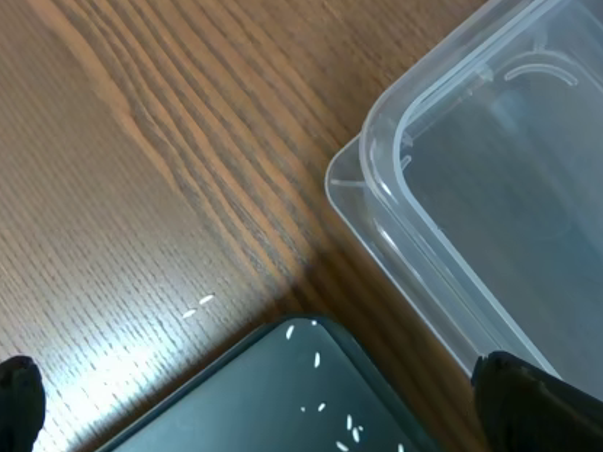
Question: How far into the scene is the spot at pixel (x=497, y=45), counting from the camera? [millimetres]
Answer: 224 mm

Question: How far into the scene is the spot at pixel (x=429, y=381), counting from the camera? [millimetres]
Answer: 222 mm

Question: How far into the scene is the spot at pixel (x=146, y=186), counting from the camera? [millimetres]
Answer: 221 mm

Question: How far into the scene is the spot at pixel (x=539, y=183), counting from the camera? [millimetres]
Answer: 224 mm

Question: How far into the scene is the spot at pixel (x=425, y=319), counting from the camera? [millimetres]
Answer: 223 mm

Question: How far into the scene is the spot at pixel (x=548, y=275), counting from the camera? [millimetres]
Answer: 224 mm

